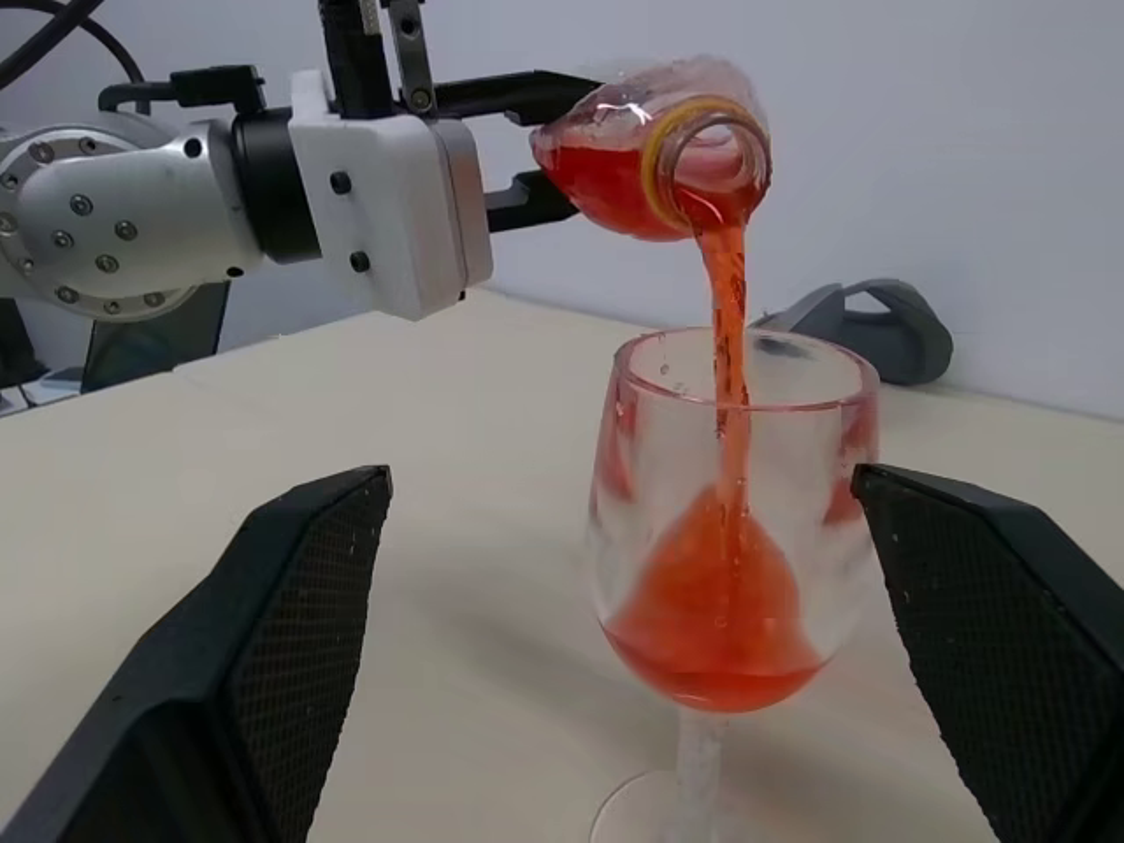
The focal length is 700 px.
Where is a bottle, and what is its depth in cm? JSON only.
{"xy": [661, 157], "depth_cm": 16.2}
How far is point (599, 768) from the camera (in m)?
0.260
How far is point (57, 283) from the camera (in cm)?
21.2
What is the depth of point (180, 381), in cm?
65.7
